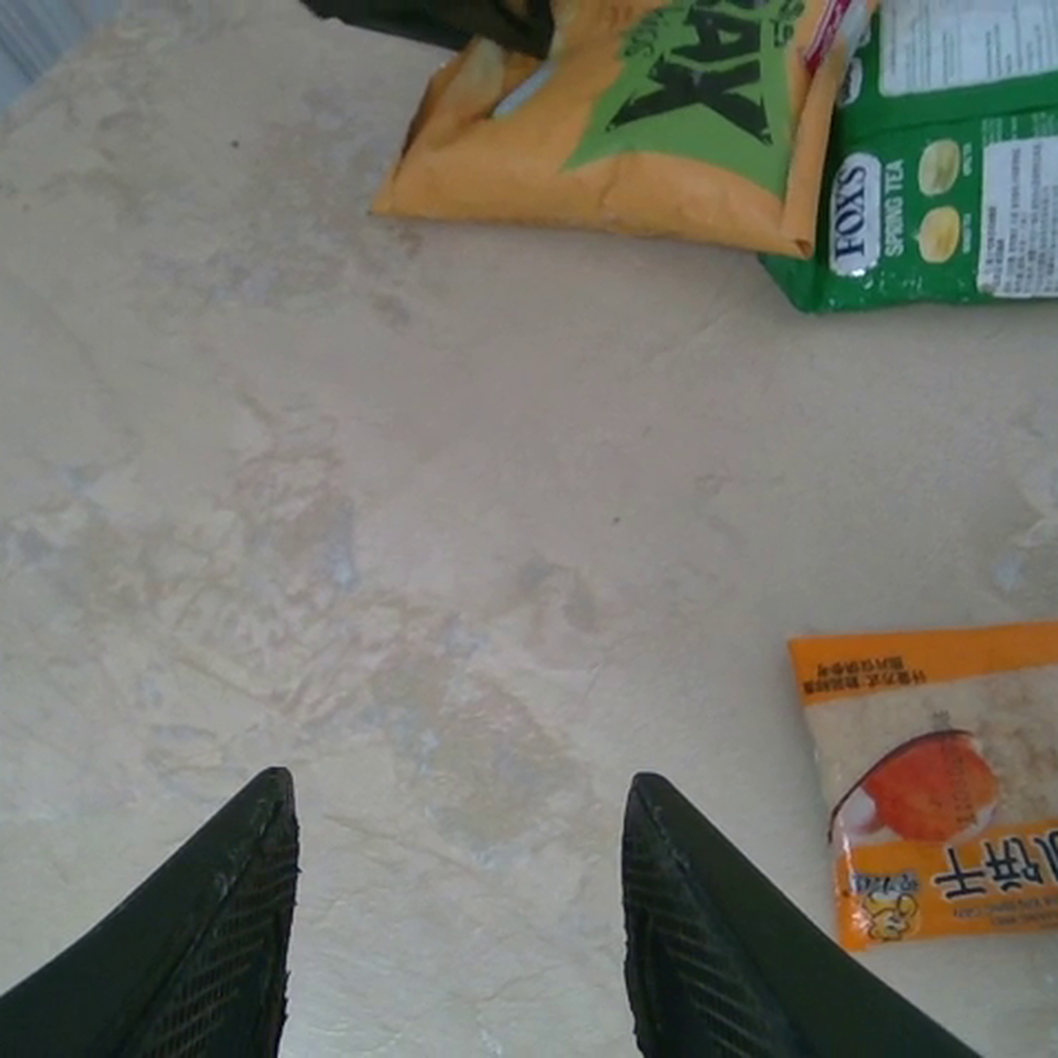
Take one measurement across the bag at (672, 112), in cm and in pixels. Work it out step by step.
Real span ≈ 14.2 cm
Opposite edges: (429, 88), (828, 128)
Span in the image = √((828 − 429)² + (128 − 88)²) = 401 px
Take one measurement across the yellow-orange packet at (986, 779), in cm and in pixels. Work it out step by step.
Real span ≈ 7.1 cm
Opposite edges: (977, 629), (996, 930)
Span in the image = √((996 − 977)² + (930 − 629)²) = 302 px
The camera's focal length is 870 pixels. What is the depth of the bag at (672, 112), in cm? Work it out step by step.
Depth = focal length × real span / span in the image = 870 × 14.2 / 401 = 30.8 cm
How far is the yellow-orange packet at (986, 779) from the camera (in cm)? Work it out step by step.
Depth = focal length × real span / span in the image = 870 × 7.1 / 302 = 20.5 cm
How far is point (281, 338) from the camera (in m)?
0.34
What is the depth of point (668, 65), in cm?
29.5
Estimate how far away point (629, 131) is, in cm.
29.1
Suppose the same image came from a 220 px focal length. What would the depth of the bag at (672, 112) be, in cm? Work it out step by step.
Depth = focal length × real span / span in the image = 220 × 14.2 / 401 = 7.8 cm
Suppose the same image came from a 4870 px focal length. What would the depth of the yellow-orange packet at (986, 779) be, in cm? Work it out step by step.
Depth = focal length × real span / span in the image = 4870 × 7.1 / 302 = 114.5 cm
